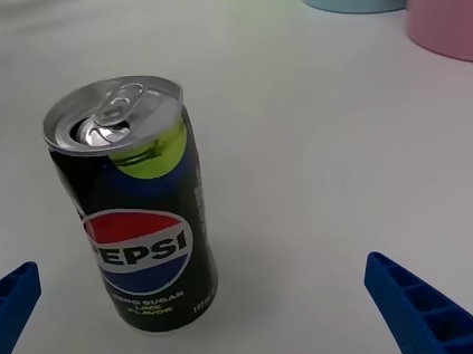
What gripper opening do I need for the can? Tell me briefly. It measures about 4.5 centimeters.
Between the can and the pink bin, what's closest to the camera? Tell me briefly. The can, by the look of it.
The can, length end to end? Tell me briefly. Maybe 11.2 centimeters.
